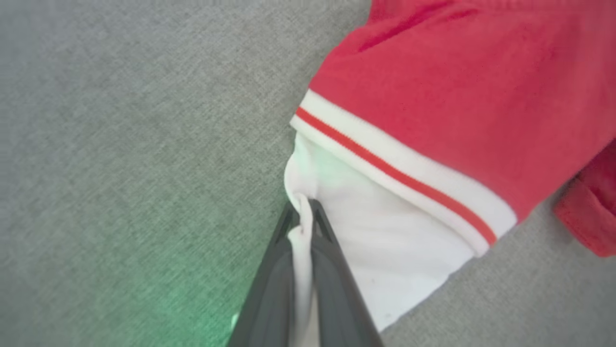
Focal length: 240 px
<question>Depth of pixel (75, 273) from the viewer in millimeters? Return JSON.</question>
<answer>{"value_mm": 97}</answer>
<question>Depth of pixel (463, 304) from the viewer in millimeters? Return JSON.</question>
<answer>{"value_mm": 113}</answer>
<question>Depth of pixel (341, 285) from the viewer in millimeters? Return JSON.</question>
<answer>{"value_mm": 60}</answer>
